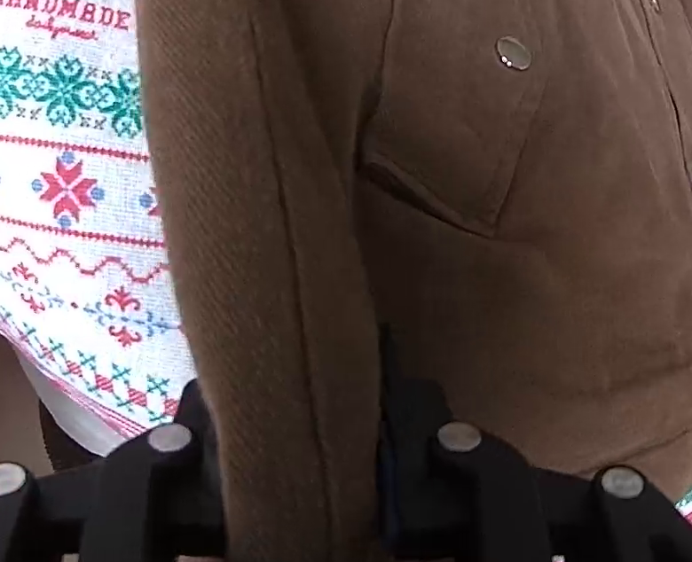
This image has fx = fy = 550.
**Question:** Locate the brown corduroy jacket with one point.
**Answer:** (512, 103)

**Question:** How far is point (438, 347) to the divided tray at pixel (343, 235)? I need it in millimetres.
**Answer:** not in frame

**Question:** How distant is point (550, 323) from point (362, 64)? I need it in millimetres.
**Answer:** 96

